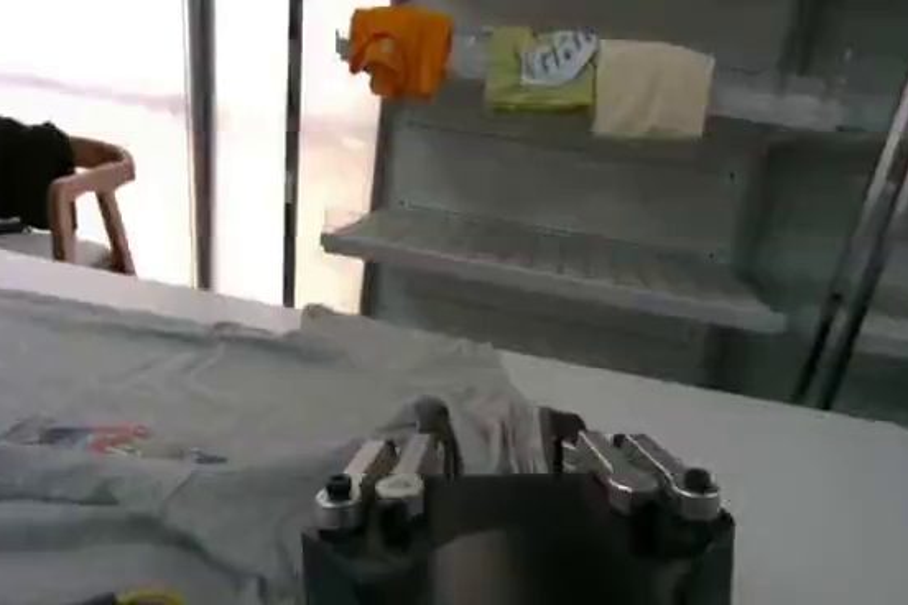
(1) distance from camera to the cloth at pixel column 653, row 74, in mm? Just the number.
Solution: 912
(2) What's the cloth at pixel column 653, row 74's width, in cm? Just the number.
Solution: 18.9
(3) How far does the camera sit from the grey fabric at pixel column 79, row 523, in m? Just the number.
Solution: 0.255
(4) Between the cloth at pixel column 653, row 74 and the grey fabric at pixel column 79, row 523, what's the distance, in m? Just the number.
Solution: 0.951
